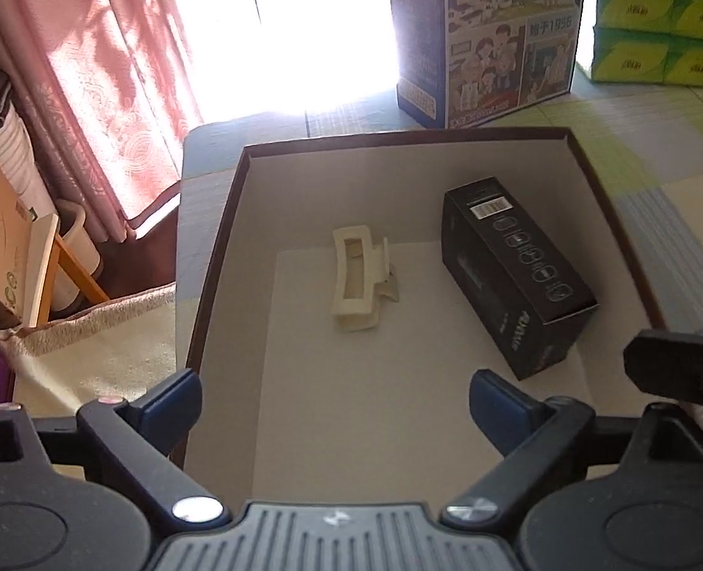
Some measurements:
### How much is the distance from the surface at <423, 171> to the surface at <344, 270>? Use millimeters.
99 mm

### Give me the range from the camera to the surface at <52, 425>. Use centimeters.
8.0 cm

